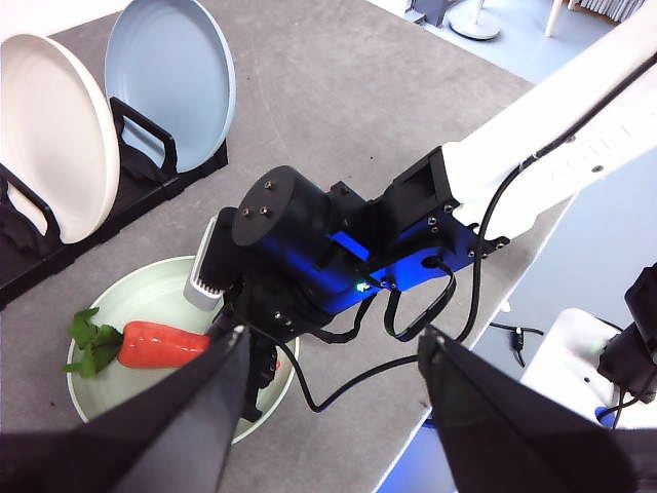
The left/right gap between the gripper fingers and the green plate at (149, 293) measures 18.6 cm to the left.
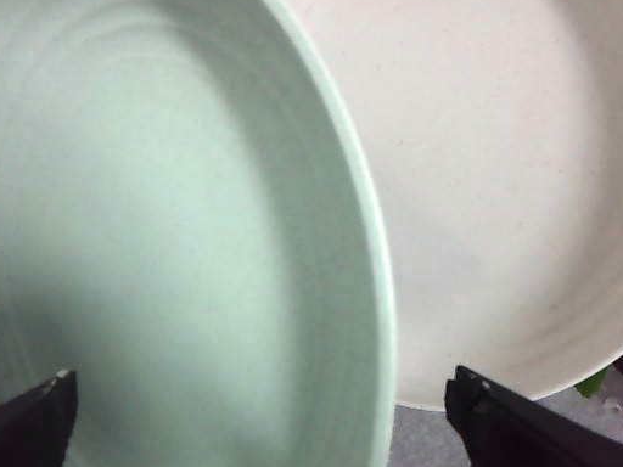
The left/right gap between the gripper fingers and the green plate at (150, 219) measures 3.5 cm to the left.
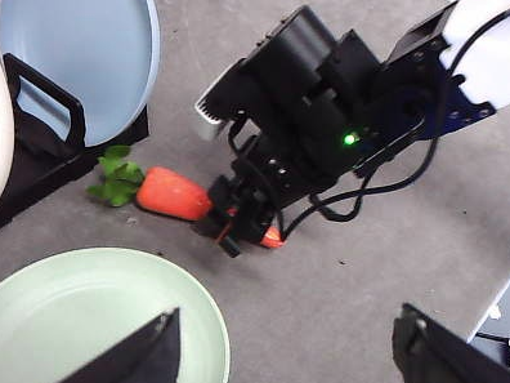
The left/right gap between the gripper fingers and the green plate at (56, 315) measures 18.6 cm to the left.
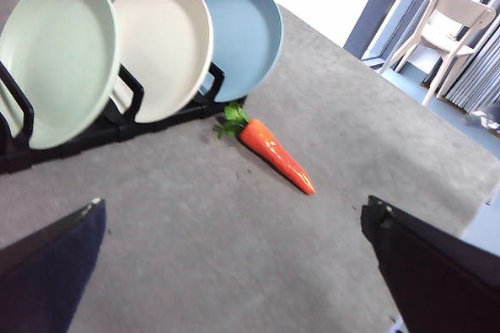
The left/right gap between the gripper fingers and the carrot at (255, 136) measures 2.9 cm to the right.
